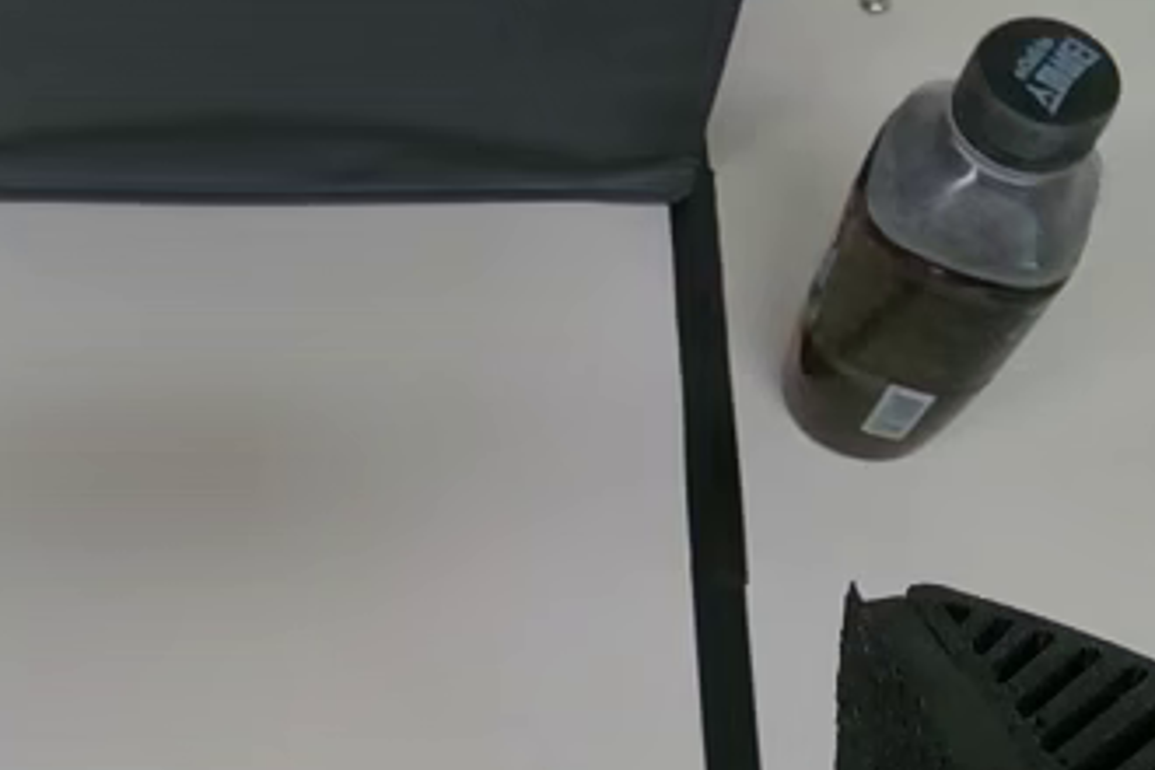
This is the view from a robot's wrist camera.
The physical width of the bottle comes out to 64 millimeters.
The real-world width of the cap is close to 39 millimeters.
